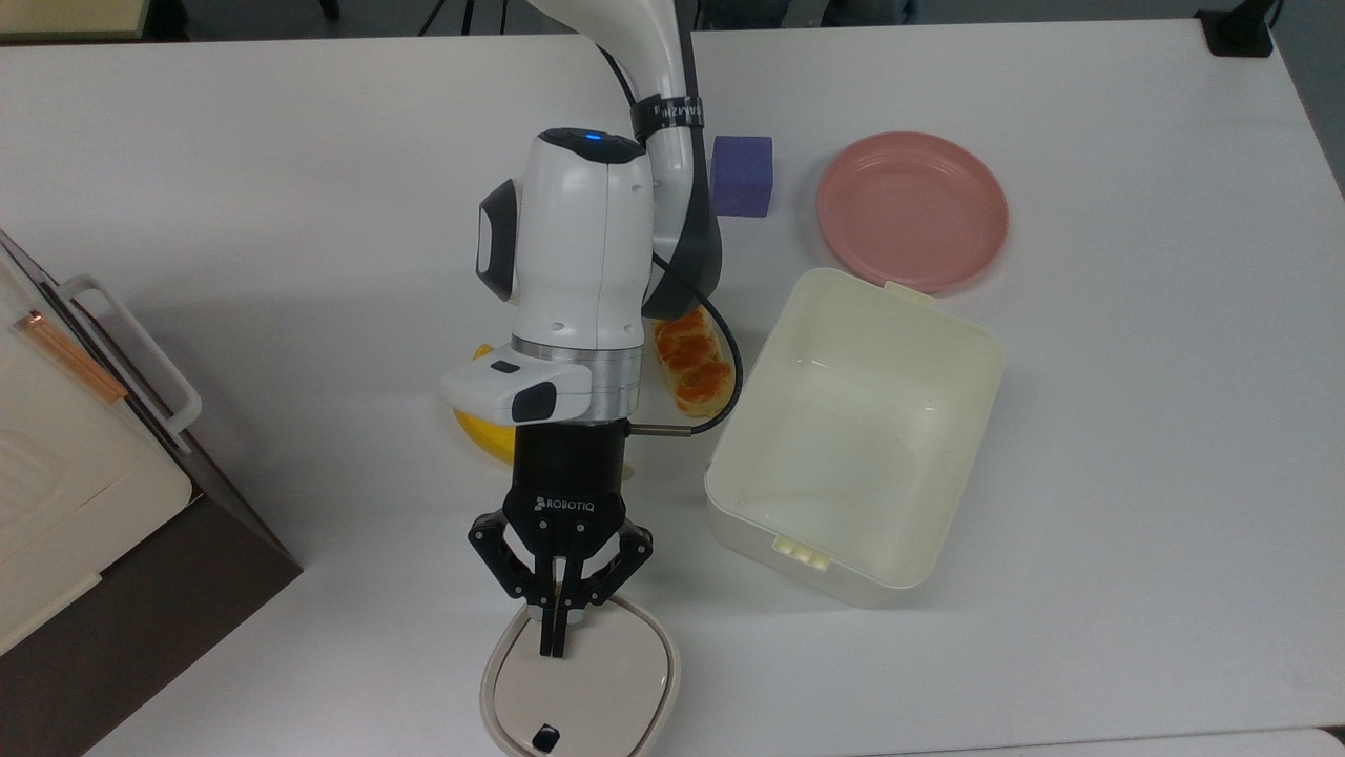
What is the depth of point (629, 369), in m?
0.60
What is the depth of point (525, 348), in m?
0.59
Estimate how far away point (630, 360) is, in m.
0.60
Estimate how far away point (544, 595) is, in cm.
65.2
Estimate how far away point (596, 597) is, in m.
0.65
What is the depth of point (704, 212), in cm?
68.9
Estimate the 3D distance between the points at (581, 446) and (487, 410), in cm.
7.4
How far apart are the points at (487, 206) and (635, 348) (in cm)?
14.9
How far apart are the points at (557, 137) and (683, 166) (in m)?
0.14
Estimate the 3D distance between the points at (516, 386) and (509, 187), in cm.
16.8
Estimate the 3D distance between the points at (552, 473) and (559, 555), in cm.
7.2
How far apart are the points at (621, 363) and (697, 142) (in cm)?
20.2
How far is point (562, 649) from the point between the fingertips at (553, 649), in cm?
1.5
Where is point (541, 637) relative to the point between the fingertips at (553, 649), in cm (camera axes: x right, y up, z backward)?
-0.6, 1.2, 1.4
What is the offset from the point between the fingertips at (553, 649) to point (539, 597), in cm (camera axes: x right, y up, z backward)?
-0.7, 4.2, 2.2
